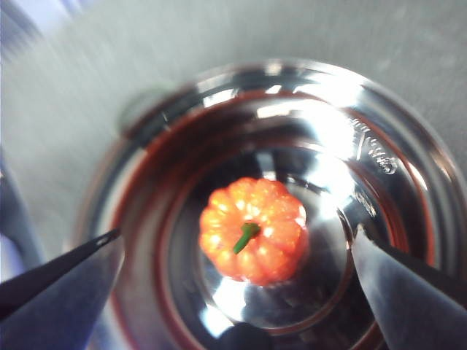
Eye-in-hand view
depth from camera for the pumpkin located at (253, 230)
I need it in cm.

I'd say 21.5 cm.

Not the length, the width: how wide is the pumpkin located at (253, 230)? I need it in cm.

About 7.5 cm.

